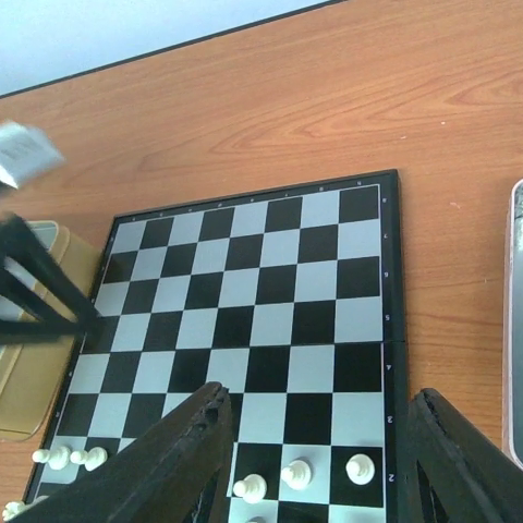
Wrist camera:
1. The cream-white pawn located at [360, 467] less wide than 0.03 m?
yes
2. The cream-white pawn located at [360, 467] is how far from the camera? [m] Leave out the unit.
0.240
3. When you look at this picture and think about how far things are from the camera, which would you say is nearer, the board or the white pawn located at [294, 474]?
white pawn
